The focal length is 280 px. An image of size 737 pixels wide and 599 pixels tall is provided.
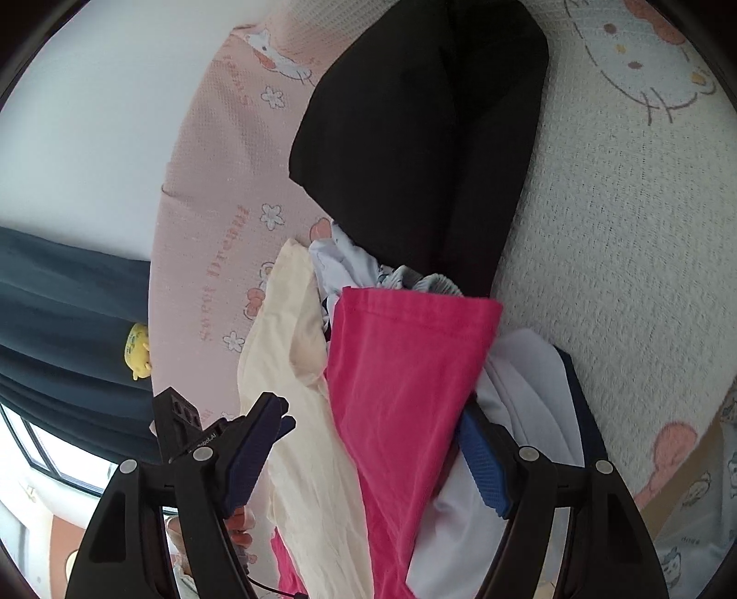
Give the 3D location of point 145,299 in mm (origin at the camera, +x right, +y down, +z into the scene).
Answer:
(-594, -39, 590)

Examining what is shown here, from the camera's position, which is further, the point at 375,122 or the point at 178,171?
the point at 178,171

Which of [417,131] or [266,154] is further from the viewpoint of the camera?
[266,154]

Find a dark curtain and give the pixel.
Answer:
(60, 300)

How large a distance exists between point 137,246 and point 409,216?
0.711 metres

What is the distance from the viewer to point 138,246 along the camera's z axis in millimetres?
523

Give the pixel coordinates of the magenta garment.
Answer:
(406, 369)

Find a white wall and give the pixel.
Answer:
[92,138]

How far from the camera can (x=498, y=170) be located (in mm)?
134

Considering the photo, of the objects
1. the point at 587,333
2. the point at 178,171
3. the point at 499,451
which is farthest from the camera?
the point at 178,171

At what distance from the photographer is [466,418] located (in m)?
0.089

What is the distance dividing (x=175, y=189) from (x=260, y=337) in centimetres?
37.7

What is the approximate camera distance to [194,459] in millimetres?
62

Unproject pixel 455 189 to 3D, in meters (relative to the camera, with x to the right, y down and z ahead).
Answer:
(0.049, -0.069, 0.141)

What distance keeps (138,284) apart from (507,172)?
2.644 feet

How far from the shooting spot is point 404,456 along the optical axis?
0.118 metres

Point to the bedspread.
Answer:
[622, 254]

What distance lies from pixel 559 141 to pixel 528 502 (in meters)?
0.178

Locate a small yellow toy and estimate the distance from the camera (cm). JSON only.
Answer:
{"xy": [138, 350], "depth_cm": 62.9}

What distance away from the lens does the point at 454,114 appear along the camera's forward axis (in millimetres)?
121

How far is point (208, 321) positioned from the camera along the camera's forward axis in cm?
58.4

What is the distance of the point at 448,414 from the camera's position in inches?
3.75
